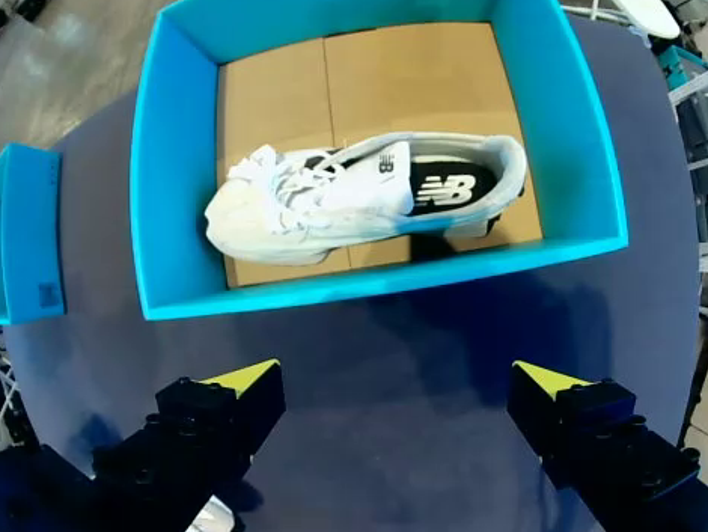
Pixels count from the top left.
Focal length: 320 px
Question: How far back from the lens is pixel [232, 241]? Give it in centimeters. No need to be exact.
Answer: 28

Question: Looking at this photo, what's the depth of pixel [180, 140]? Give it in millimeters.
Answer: 268

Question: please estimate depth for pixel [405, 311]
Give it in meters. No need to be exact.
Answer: 0.33

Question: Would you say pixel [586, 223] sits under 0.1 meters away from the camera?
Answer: no

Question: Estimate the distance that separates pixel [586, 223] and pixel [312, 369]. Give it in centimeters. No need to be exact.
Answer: 31

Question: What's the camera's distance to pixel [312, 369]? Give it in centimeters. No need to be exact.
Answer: 34

